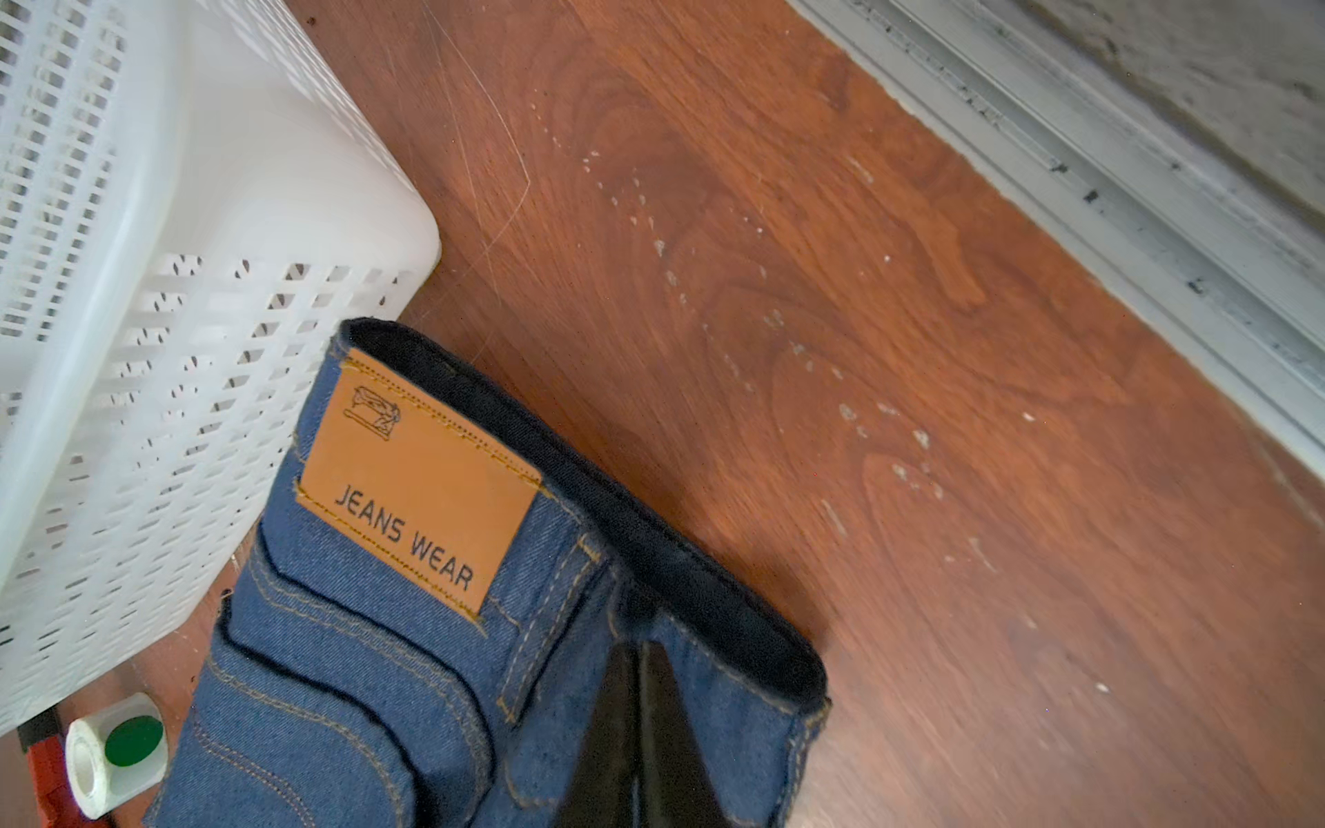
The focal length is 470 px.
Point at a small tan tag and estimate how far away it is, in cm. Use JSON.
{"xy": [411, 478], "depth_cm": 13.2}
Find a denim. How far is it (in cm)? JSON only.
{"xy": [379, 708], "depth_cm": 15.0}
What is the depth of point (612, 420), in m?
0.163
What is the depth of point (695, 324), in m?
0.151
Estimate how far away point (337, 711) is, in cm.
15.1
